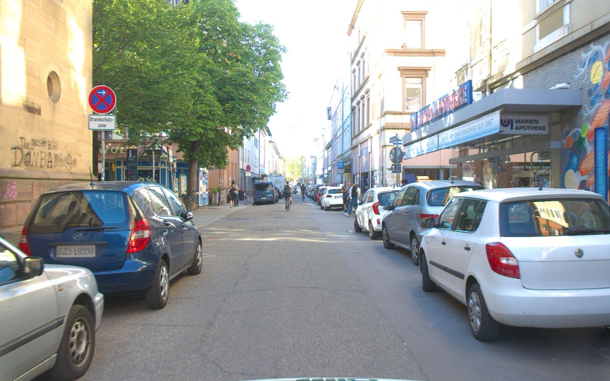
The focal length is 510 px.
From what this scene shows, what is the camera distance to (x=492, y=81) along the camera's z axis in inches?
583

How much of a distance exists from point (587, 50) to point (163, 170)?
26.3 m

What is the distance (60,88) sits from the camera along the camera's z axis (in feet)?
43.8

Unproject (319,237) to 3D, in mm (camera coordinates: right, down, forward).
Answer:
(278, 1434, 15546)

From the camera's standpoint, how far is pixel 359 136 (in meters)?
45.7

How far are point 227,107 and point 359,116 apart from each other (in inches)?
845

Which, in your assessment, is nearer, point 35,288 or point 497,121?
point 35,288

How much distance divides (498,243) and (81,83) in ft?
43.3

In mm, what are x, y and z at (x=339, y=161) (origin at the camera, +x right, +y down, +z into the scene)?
(3850, -3298, 67657)

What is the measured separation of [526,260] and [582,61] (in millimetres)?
7461

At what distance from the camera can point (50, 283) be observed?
3783mm

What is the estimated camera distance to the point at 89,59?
601 inches

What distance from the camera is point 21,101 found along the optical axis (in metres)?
11.4

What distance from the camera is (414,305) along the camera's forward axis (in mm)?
6677

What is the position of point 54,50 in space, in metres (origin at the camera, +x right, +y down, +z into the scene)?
(-6.44, -3.30, 12.96)

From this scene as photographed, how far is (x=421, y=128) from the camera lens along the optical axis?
17.2 m

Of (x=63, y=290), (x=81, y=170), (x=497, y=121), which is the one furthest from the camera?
(x=81, y=170)

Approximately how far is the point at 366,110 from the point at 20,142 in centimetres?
3263

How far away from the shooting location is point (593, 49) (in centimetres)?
1014

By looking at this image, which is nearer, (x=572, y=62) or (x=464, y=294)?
(x=464, y=294)

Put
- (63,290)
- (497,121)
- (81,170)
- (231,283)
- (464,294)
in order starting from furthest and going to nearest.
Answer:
(81,170), (497,121), (231,283), (464,294), (63,290)

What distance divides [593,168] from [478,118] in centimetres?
284

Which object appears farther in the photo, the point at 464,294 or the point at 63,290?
the point at 464,294
